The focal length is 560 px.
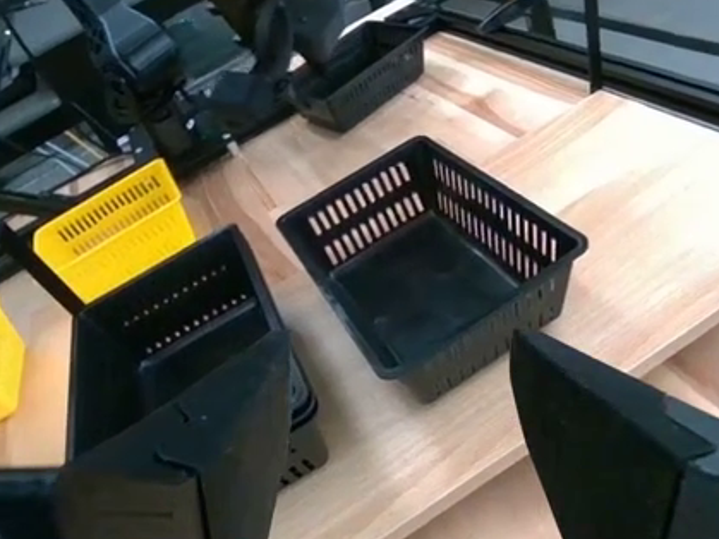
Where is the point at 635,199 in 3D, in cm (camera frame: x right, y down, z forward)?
(16.7, -4.2, 33.6)

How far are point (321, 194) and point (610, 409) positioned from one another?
30.3 cm

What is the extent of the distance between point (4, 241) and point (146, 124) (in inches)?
14.83

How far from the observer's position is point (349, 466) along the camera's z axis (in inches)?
11.01

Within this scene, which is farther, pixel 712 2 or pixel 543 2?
pixel 712 2

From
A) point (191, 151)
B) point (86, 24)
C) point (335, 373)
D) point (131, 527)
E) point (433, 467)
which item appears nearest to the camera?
point (131, 527)

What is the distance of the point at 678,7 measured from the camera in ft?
7.555

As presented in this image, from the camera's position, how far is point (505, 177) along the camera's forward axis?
0.396m

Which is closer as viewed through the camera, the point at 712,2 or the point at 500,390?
the point at 500,390

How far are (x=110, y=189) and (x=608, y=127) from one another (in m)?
0.494

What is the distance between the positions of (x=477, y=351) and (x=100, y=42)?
1.742ft

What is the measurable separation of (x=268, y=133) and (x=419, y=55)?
0.674ft

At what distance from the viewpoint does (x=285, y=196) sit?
1.865 ft

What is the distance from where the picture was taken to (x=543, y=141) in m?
0.410

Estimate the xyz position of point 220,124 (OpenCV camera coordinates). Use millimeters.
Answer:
(-172, -180, 683)

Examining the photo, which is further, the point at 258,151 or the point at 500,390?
the point at 258,151

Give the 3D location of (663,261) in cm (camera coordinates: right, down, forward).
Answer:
(16.3, -0.4, 29.8)

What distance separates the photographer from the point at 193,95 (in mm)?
670

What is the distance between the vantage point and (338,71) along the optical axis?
72.1 cm

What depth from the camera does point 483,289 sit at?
12.88 inches

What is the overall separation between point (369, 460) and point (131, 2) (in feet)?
3.079

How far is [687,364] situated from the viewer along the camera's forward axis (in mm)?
299

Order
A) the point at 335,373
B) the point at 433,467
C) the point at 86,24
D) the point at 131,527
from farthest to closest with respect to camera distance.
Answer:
1. the point at 86,24
2. the point at 335,373
3. the point at 433,467
4. the point at 131,527
